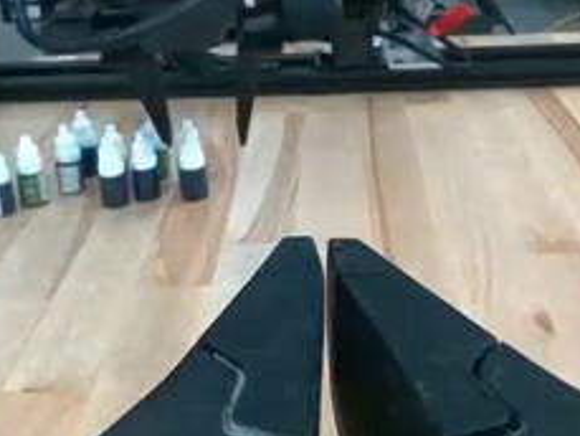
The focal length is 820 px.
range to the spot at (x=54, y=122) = 71.9 cm
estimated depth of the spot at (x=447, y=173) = 58.8 cm
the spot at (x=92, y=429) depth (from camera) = 36.1 cm
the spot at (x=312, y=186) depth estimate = 57.9 cm
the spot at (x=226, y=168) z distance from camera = 61.5 cm
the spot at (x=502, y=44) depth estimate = 81.5 cm
